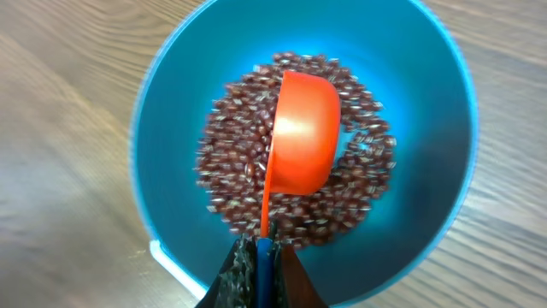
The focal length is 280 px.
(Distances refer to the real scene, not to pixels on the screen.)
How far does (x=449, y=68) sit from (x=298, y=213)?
108 millimetres

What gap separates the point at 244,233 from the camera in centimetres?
17.6

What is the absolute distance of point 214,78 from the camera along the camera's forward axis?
0.636 feet

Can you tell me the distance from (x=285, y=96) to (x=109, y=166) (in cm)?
24.5

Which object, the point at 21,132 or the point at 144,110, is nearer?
the point at 144,110

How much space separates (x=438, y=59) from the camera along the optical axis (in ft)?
0.39

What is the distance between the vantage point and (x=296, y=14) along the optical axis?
167 millimetres

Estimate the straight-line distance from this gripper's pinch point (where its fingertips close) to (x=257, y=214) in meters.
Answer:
0.08

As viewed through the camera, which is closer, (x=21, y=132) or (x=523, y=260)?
(x=523, y=260)

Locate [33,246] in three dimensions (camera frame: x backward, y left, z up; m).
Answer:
(-0.307, 0.266, -0.105)

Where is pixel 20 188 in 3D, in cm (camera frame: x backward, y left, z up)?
(-33.1, 30.2, -4.3)

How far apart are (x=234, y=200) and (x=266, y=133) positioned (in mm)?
48

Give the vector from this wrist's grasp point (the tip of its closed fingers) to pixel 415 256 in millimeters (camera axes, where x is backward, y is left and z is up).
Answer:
(-10, -55, -5)

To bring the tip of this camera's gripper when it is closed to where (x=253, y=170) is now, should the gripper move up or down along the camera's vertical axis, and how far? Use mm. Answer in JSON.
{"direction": "up", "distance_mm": 23}

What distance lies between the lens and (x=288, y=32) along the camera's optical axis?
0.595 ft

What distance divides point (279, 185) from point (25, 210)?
35.1 cm

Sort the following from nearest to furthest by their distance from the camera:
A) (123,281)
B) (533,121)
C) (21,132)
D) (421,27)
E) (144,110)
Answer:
(421,27), (144,110), (533,121), (123,281), (21,132)

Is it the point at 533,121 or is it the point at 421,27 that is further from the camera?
the point at 533,121

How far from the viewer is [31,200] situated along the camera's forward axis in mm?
321

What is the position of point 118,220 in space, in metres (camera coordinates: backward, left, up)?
(-0.278, 0.154, -0.068)

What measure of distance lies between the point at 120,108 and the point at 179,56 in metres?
0.17

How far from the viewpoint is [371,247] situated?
0.14 m

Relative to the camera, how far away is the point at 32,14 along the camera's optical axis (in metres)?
0.39

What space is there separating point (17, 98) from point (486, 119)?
20.39 inches

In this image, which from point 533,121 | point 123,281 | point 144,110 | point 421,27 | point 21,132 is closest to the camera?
point 421,27

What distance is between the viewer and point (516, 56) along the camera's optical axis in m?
0.20

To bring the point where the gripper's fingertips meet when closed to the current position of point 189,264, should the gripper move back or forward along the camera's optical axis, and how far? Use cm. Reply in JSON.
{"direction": "forward", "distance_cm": 4.3}
